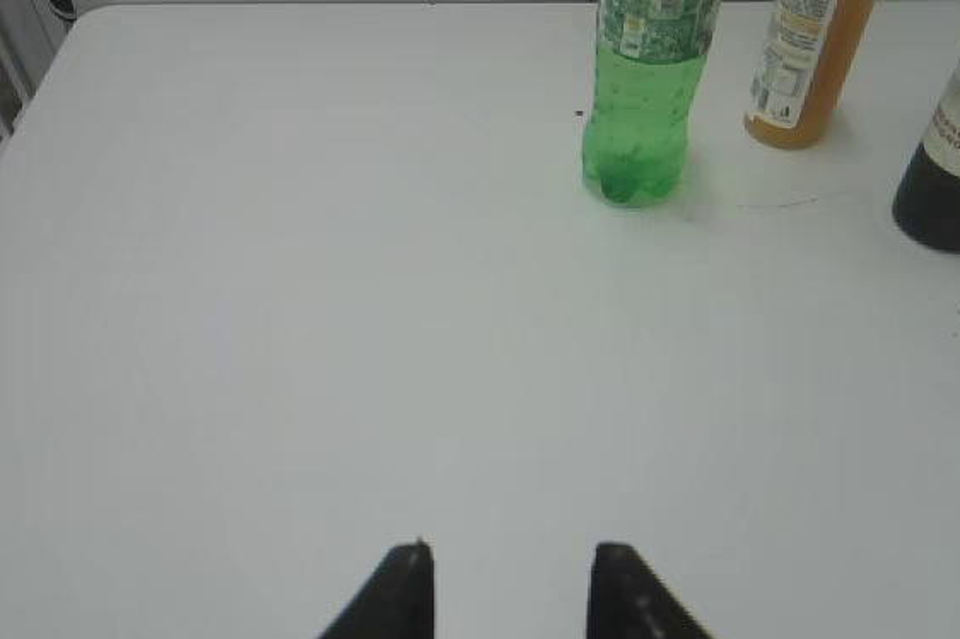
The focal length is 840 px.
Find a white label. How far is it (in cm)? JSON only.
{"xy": [800, 29], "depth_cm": 44.2}
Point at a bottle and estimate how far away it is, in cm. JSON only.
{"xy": [651, 41], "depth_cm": 38.3}
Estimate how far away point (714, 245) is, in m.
0.445
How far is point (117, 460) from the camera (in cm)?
34.2
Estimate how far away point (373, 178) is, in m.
0.465
